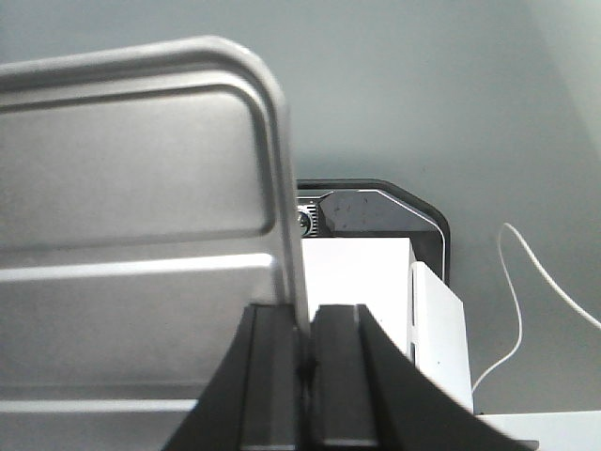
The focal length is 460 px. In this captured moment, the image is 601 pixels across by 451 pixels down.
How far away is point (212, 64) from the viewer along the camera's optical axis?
11.1cm

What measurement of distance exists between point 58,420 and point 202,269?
8.0 centimetres

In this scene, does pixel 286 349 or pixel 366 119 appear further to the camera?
pixel 366 119

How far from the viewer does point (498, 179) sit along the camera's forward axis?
3.060ft

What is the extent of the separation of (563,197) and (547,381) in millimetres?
475

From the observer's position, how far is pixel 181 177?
4.60 inches

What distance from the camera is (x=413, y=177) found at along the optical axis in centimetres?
110.0

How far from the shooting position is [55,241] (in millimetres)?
129

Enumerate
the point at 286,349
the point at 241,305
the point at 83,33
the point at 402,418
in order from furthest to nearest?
the point at 83,33, the point at 241,305, the point at 286,349, the point at 402,418

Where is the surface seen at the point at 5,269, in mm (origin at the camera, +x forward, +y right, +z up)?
(136, -86, -17)

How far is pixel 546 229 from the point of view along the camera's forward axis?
3.277 ft

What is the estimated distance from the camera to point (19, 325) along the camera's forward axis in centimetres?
14.2

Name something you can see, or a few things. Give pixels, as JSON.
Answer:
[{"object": "thin white cable", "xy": [540, 268]}]

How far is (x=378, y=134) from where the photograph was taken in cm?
96.5

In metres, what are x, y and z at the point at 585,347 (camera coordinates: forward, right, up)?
(1.082, 0.659, -0.319)

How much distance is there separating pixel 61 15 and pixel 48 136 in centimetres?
136.7

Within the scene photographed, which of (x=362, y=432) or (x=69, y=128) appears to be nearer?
(x=362, y=432)
